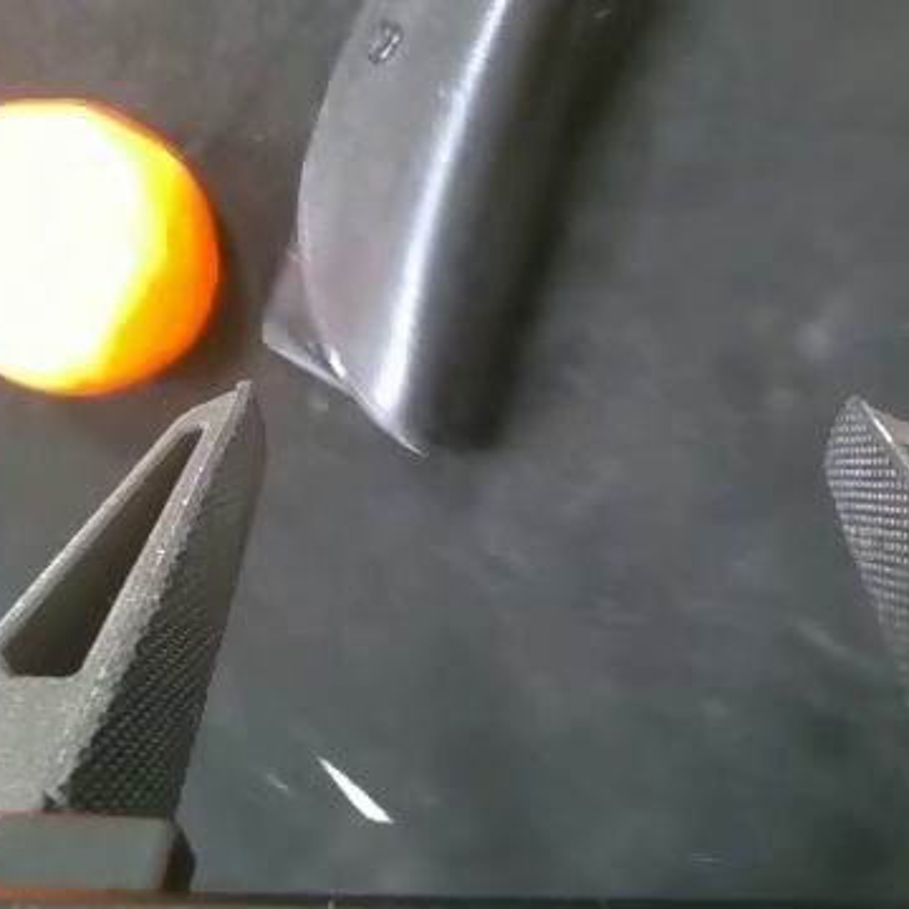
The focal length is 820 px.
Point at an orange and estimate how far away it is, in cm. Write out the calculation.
Location: (66, 253)
Edge pixels: (66, 102), (66, 392)
Apparent size = 392 - 102 = 290 px
Real size ≈ 7.4 cm
Distance = focal length · real size / apparent size = 820 · 7.4 / 290 = 20.9 cm
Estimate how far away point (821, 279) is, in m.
0.204
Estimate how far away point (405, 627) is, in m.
0.233
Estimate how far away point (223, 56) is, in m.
0.239
